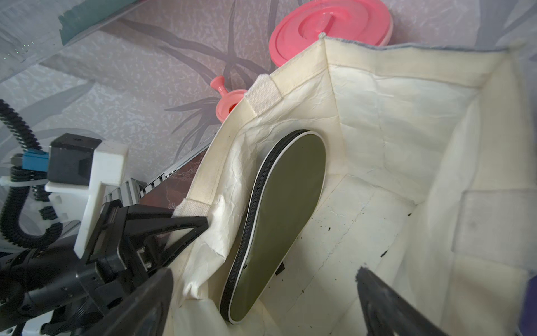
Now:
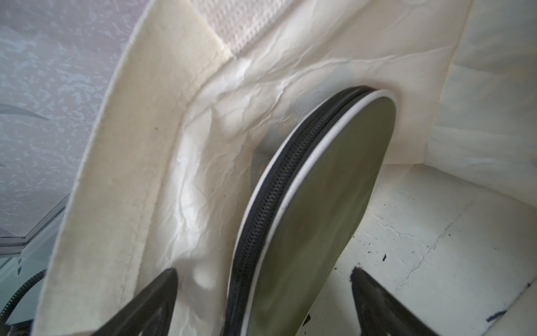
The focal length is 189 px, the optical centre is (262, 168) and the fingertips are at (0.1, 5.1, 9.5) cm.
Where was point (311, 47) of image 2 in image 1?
[283, 114]
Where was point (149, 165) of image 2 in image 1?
[224, 148]
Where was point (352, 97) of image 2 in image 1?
[298, 133]
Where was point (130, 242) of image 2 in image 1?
[215, 176]
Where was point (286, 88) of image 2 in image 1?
[273, 128]
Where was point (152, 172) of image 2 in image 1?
[224, 151]
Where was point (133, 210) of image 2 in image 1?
[217, 164]
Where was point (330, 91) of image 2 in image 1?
[290, 130]
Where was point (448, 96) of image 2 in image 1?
[345, 136]
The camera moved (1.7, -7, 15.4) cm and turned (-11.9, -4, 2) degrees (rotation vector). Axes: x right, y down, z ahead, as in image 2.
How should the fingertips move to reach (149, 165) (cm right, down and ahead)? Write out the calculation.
Same point in image 1: (224, 148)
Lens distortion: small
Corrected for the turn = (224, 148) rotated by (11.9, 4, -2) degrees = (235, 108)
Disparity in x = 235 - 149 = 86 px
Pixels from centre = 235 - 262 = -27 px
Depth = (focal length * move right - pixels from centre * move ahead) / disparity = (189 * 1.7 - (-27) * 15.4) / 86 = (321.3 - (-415.8)) / 86 = 737.1 / 86 = 8.6 cm
Right of the camera = (x - centre x) * depth / focal length = (149 - 262) * 8.6 / 189 = -5.1 cm
Down from the camera = (y - centre y) * depth / focal length = (165 - 168) * 8.6 / 189 = -0.1 cm
Offset = (right, down, depth) - fingertips = (-5.1, -0.1, 8.6) - (0.1, 5.1, 9.5) = (-5.2, -5.2, -0.9) cm
Between the fingers? no
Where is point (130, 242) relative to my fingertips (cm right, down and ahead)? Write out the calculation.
Same point in image 1: (215, 176)
Lens distortion: small
Corrected for the turn = (215, 176) rotated by (11.9, 4, -2) degrees = (228, 138)
Disparity in y = 138 - 242 = -104 px
Pixels from centre = 138 - 168 = -30 px
Depth = (focal length * move down - pixels from centre * move ahead) / disparity = (189 * (-7) - (-30) * 15.4) / (-104) = (-1323 - (-462)) / (-104) = -861 / (-104) = 8.3 cm
Right of the camera ~ -5.8 cm
Down from the camera ~ 3.0 cm
Offset = (right, down, depth) - fingertips = (-5.8, 3.0, 8.3) - (0.1, 5.1, 9.5) = (-5.9, -2.1, -1.2) cm
Between the fingers? no
